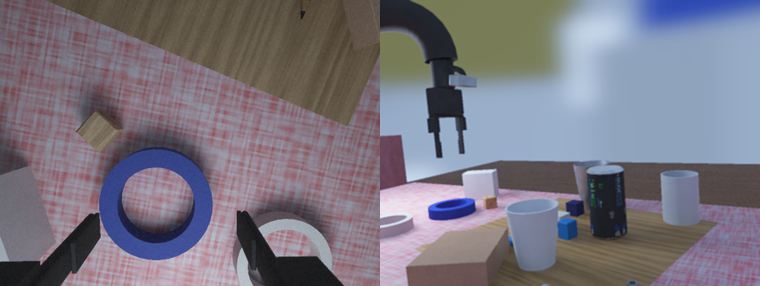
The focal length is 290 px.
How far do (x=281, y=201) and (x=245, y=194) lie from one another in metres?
0.04

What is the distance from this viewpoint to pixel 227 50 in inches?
11.53

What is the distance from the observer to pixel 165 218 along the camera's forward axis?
30.6 centimetres

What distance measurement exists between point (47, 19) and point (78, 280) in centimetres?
27.2

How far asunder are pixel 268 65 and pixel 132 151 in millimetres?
166

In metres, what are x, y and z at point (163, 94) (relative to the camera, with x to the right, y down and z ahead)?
(-0.027, -0.049, 0.294)

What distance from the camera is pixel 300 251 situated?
316 millimetres

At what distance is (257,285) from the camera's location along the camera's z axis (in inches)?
12.14

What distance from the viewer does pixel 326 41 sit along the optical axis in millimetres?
297

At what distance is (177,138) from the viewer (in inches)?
11.76

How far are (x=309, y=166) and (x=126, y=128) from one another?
0.652 ft

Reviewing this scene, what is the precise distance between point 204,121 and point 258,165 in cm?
7.4

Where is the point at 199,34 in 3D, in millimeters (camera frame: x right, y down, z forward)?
(10, -108, 290)

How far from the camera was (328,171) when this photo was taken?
0.31 m

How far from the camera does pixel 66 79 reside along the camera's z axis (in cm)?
28.8

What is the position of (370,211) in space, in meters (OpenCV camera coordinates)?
(0.197, 0.075, 0.315)

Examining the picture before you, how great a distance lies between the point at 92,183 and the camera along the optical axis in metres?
0.30

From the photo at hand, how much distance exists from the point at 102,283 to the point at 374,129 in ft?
1.10
